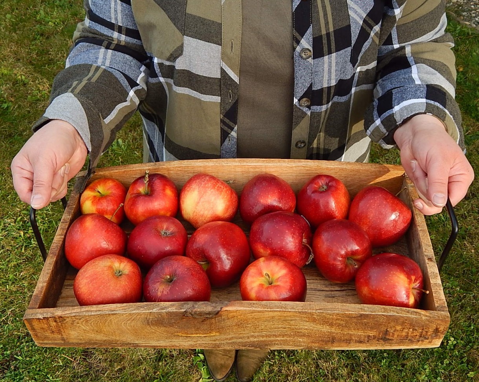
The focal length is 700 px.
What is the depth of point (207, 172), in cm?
93.3
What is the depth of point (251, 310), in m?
0.74
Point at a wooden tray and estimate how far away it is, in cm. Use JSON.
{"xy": [227, 306], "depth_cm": 74.0}
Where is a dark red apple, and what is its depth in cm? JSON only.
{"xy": [390, 281], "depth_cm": 78.1}
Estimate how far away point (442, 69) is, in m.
0.90
